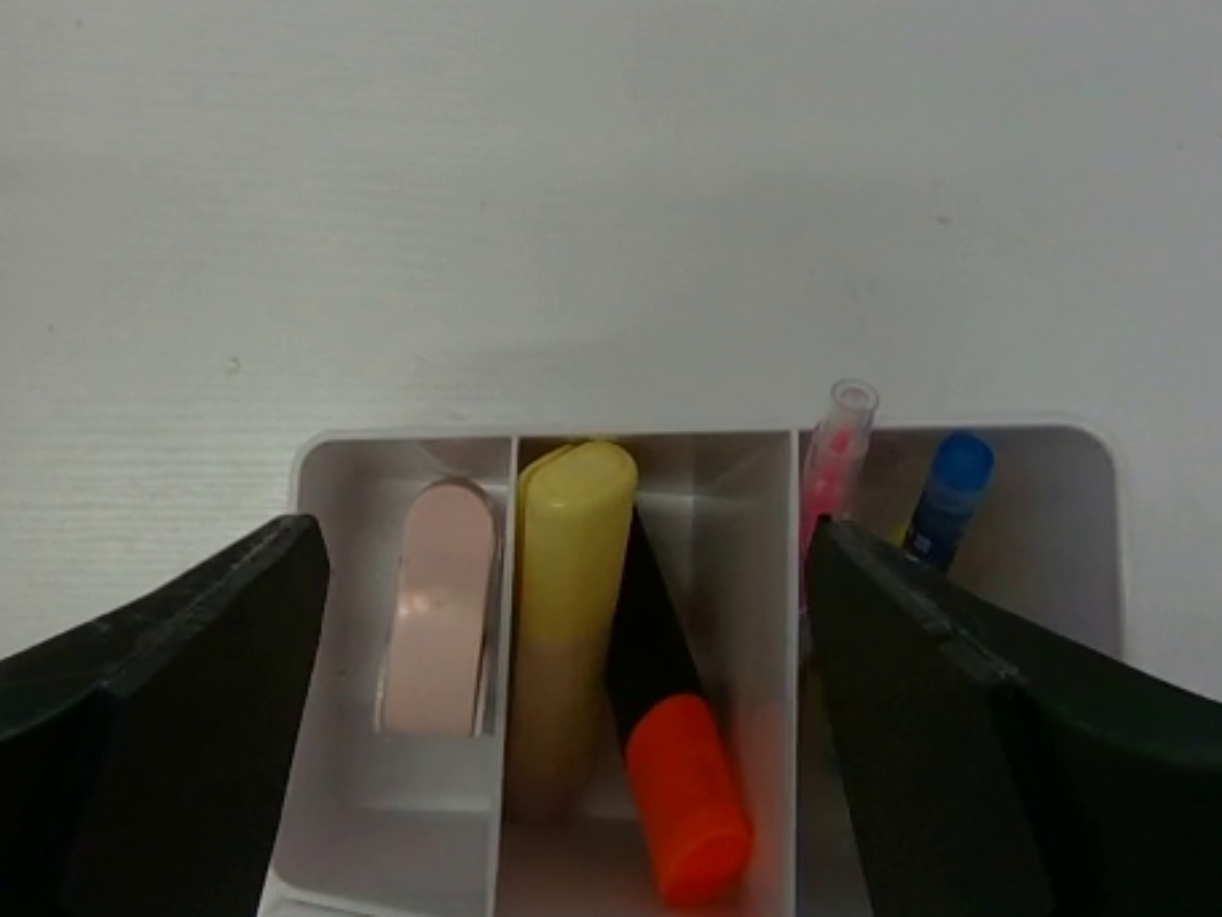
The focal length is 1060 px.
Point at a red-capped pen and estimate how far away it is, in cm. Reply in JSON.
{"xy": [682, 797], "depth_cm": 20.5}
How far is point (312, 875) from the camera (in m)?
0.22
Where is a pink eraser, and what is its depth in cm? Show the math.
Pixel: (438, 620)
Edge pixels: (424, 734), (462, 480)
Span in the image = √((462 − 424)² + (734 − 480)²) = 257 px
Actual span ≈ 6.2 cm
Depth = focal length × actual span ÷ span in the image = 1060 × 6.2 ÷ 257 = 25.6 cm
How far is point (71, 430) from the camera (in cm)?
29.5
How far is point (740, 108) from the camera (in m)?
0.32
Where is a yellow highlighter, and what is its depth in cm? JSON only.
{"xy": [569, 615], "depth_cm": 21.4}
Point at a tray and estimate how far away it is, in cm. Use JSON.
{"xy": [414, 449], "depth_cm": 23.0}
